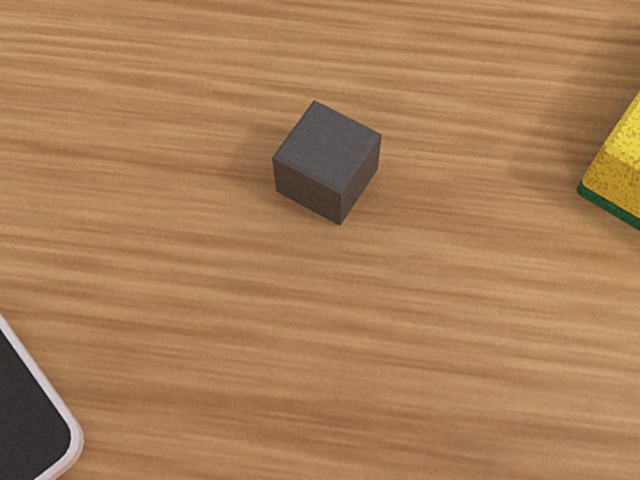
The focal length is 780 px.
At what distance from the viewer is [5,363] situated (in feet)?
0.838

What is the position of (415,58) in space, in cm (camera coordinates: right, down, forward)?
(3.8, -7.3, 31.3)

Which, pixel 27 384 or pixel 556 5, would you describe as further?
pixel 556 5

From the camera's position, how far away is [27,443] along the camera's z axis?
0.245 meters

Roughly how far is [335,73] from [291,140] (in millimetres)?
57

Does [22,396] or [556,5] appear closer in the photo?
[22,396]

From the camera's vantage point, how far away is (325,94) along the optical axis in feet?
1.006

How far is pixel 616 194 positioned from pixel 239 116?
141 millimetres

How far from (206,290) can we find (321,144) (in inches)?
2.55

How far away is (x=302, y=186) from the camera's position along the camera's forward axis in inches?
10.67

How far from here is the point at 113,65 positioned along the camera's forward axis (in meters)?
0.313

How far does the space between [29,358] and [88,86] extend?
0.112 meters

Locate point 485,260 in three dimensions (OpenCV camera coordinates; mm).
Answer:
(59, 7, 277)

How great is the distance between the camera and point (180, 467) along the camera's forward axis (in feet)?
0.818

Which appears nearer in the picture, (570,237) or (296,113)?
(570,237)

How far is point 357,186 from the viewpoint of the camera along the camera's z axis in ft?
0.902

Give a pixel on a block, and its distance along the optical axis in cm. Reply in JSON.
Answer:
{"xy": [326, 162], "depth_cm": 26.3}

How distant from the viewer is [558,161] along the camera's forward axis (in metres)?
0.293
